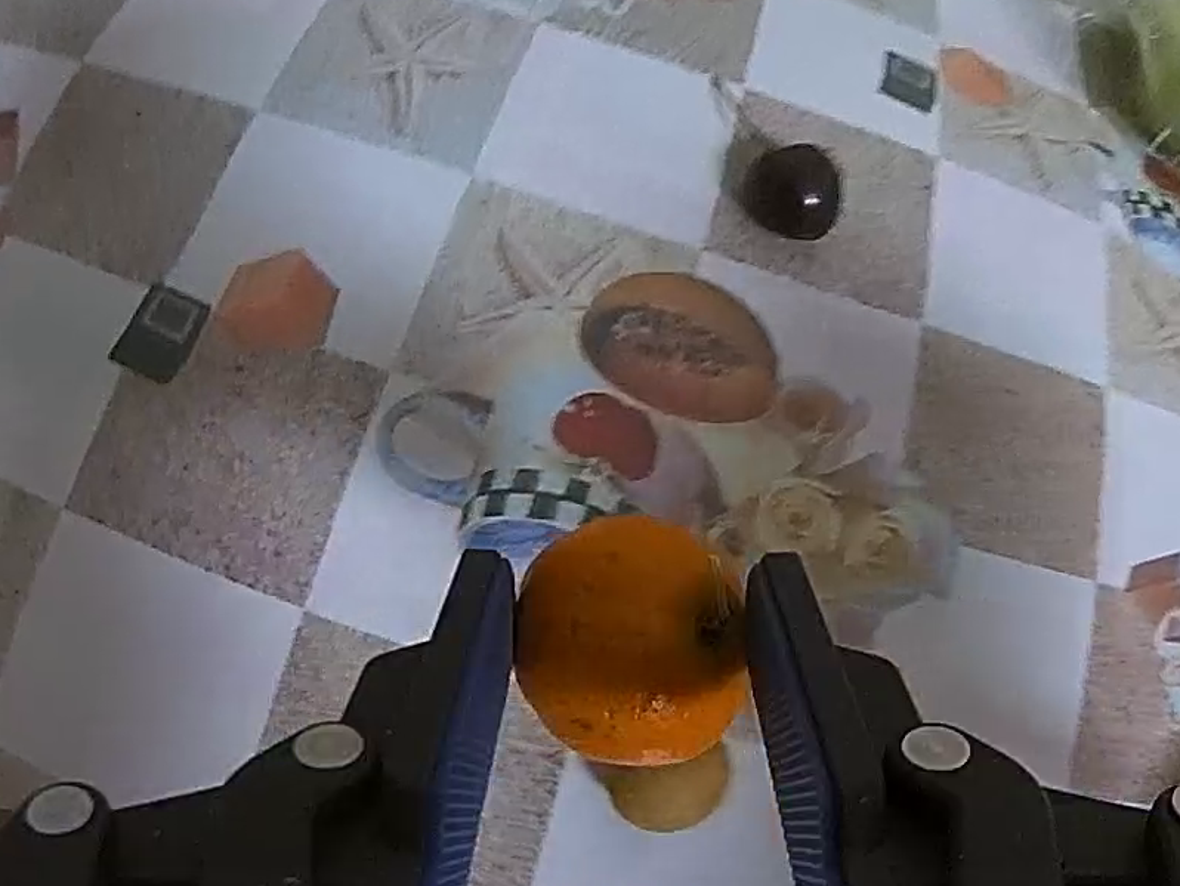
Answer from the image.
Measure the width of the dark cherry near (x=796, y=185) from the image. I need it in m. 0.028
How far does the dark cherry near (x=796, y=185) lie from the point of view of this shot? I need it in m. 0.244
